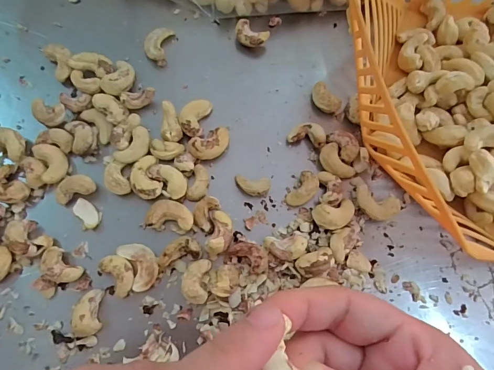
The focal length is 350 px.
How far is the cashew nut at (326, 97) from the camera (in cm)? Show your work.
Edges: (313, 86), (337, 112)
Actual size ≈ 2.4 cm
Apparent size = sqrt((337 - 313)^2 + (112 - 86)^2) = 35 px
Depth = focal length * actual size / apparent size = 350 * 2.4 / 35 = 24.0 cm
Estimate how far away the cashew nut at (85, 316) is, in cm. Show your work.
Edges: (92, 289), (87, 336)
Actual size ≈ 2.6 cm
Apparent size = sqrt((92 - 87)^2 + (336 - 289)^2) = 47 px
Depth = focal length * actual size / apparent size = 350 * 2.6 / 47 = 19.4 cm
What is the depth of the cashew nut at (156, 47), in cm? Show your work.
Edges: (169, 29), (158, 65)
Actual size ≈ 2.7 cm
Apparent size = sqrt((169 - 158)^2 + (65 - 29)^2) = 38 px
Depth = focal length * actual size / apparent size = 350 * 2.7 / 38 = 24.9 cm
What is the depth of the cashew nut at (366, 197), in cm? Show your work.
Edges: (350, 182), (400, 210)
Actual size ≈ 3.6 cm
Apparent size = sqrt((400 - 350)^2 + (210 - 182)^2) = 57 px
Depth = focal length * actual size / apparent size = 350 * 3.6 / 57 = 22.1 cm
